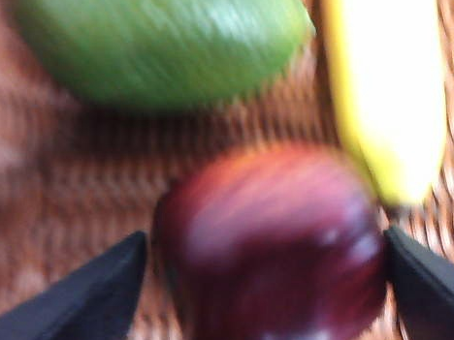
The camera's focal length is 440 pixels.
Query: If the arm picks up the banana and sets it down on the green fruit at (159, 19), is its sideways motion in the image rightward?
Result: no
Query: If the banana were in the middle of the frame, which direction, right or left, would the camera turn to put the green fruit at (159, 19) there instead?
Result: left
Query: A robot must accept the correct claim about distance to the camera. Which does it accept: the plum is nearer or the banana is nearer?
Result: the plum is nearer
